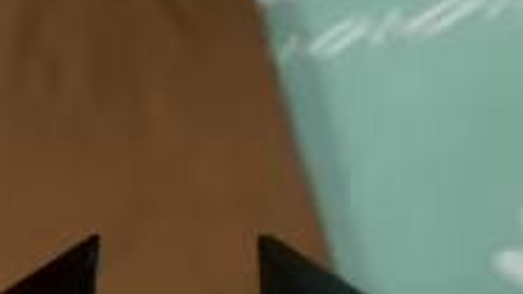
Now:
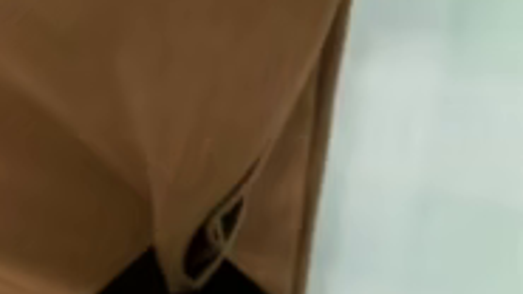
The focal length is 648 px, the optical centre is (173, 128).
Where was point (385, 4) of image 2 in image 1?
out of view
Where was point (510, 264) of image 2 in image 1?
out of view
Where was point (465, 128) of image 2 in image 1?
out of view
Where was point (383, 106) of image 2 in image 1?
out of view
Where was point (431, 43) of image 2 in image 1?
out of view
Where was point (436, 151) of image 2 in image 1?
out of view
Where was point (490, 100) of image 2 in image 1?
out of view
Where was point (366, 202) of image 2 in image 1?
out of view
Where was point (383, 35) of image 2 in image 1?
out of view
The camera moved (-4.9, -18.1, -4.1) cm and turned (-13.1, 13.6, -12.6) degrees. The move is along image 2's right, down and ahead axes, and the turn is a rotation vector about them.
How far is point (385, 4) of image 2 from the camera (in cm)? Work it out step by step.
Match in image 1: out of view, so can't triangulate
Depth by eye ≈ 18.5 cm
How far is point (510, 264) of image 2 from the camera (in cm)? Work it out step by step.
Match in image 1: out of view, so can't triangulate
Depth by eye ≈ 20.3 cm
